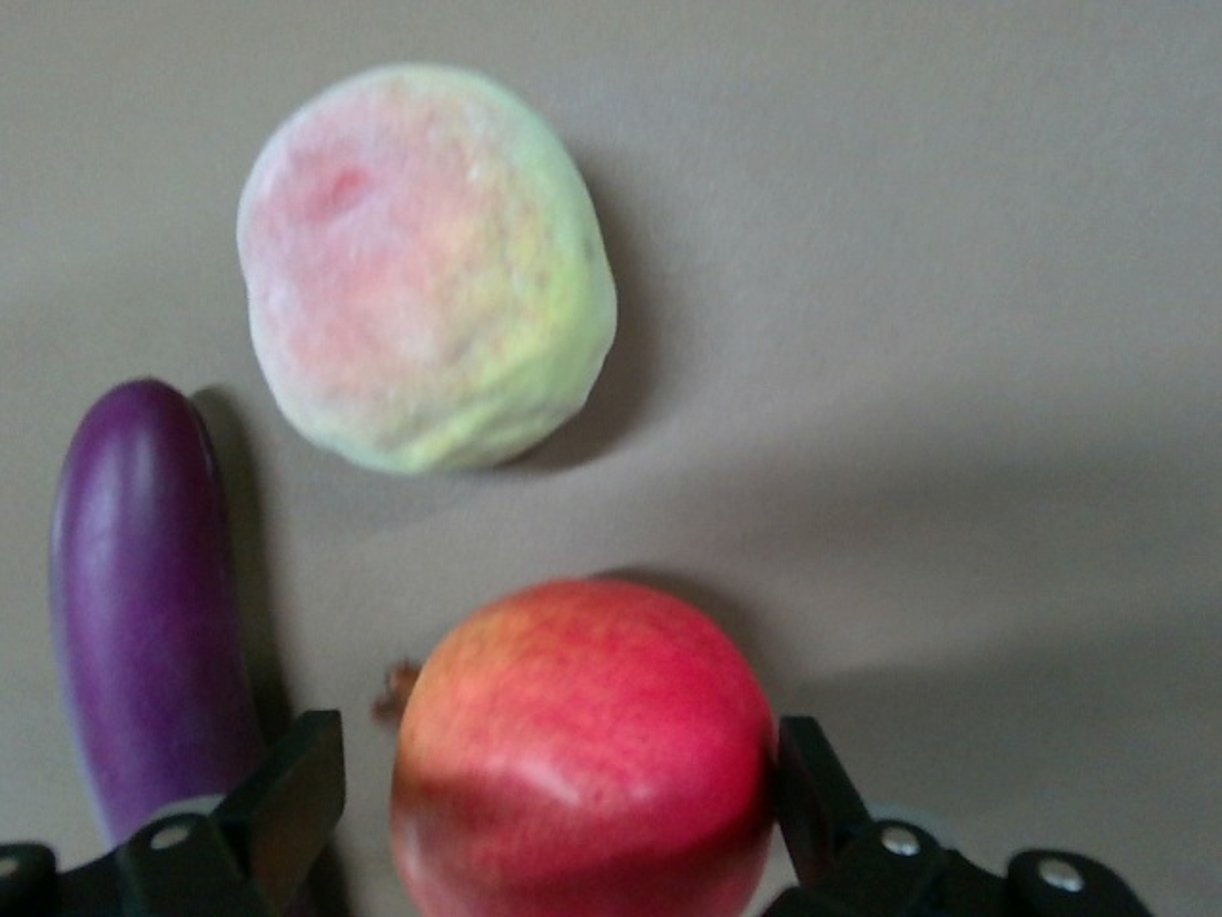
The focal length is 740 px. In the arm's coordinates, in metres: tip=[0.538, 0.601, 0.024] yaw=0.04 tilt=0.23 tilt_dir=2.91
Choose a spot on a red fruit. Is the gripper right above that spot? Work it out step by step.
Red fruit: at (583, 746)
Going straight down, the gripper lands at: (567, 730)
Offset right in the picture ≈ 0.014 m
Offset up in the picture ≈ 0.013 m, ignoring height (the point only appears below the landing spot because of the viewpoint)
Picture right, in the arm's axes = (cos(yaw), sin(yaw)) = (cos(0.04), sin(0.04)) = (0.999, 0.040)
Picture up, in the arm's axes = (-sin(yaw), cos(yaw)) = (-0.040, 0.999)
Move = offset right × picture right + offset up × picture up = 0.014 × (0.999, 0.040) + 0.013 × (-0.040, 0.999) = (0.013, 0.014) m
Target = tip + move = (0.538, 0.601) + (0.013, 0.014) = (0.551, 0.615) m
Length of the move = √(0.013² + 0.014²) = 0.019 m
Lined up (within 0.02 m)? 0.019 < 0.02, so yes
